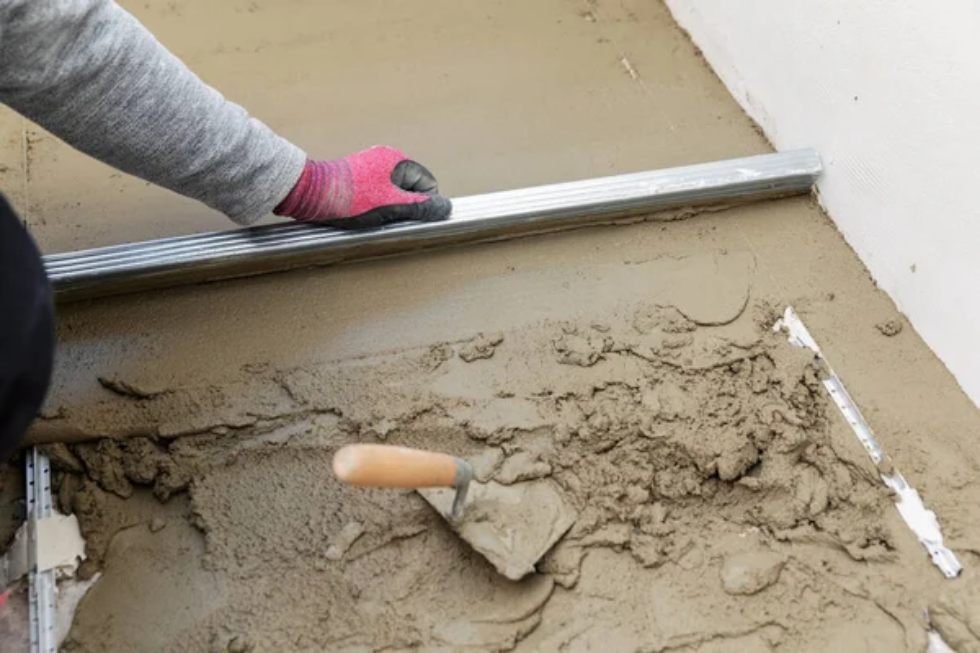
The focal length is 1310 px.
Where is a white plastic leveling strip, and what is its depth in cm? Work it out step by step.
Location: (874, 451)
Edge pixels: (786, 307), (956, 575)
Size in the image = sqrt((956 - 786)**2 + (575 - 307)**2) = 317 px
Actual size ~ 31.3 cm
Depth = focal length * actual size / size in the image = 1310 * 31.3 / 317 = 129.3 cm
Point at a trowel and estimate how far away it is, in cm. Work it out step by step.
Location: (467, 500)
Edge pixels: (340, 451), (559, 539)
Size in the image = sqrt((559 - 340)**2 + (539 - 451)**2) = 236 px
Actual size ~ 22.3 cm
Depth = focal length * actual size / size in the image = 1310 * 22.3 / 236 = 123.8 cm
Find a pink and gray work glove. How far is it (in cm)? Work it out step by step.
Location: (365, 191)
Edge pixels: (276, 206), (438, 190)
Size in the image = sqrt((438 - 276)**2 + (206 - 190)**2) = 163 px
Actual size ~ 17.8 cm
Depth = focal length * actual size / size in the image = 1310 * 17.8 / 163 = 143.1 cm
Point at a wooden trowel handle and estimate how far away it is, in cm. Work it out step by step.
Location: (396, 467)
Edge pixels: (334, 462), (459, 472)
Size in the image = sqrt((459 - 334)**2 + (472 - 462)**2) = 125 px
Actual size ~ 10.5 cm
Depth = focal length * actual size / size in the image = 1310 * 10.5 / 125 = 110.0 cm
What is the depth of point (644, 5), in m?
1.819
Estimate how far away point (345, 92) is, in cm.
168.0
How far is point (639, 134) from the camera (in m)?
1.629
